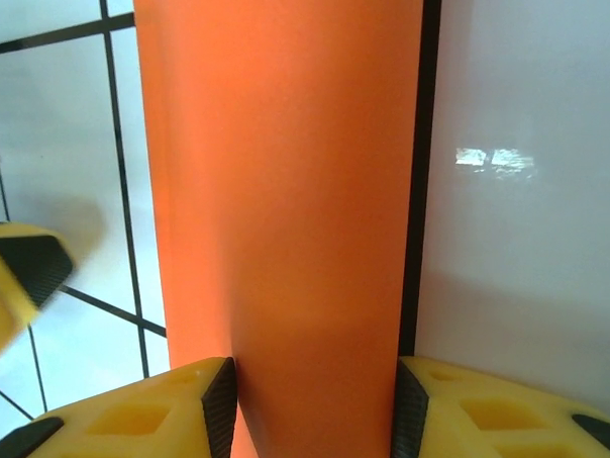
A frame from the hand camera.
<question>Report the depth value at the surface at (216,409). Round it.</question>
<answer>8 centimeters, roughly.</answer>
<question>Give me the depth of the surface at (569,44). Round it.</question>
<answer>Roughly 6 centimeters.</answer>
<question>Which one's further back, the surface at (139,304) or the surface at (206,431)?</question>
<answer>The surface at (139,304) sits farther back.</answer>
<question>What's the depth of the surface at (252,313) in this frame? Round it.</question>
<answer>About 9 centimeters from the camera.</answer>
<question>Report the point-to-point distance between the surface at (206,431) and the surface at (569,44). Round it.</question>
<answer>Around 9 centimeters.</answer>
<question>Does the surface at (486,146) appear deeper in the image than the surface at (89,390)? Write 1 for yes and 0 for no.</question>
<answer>0</answer>
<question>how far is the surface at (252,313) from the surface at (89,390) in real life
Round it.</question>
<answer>Roughly 14 centimeters.</answer>
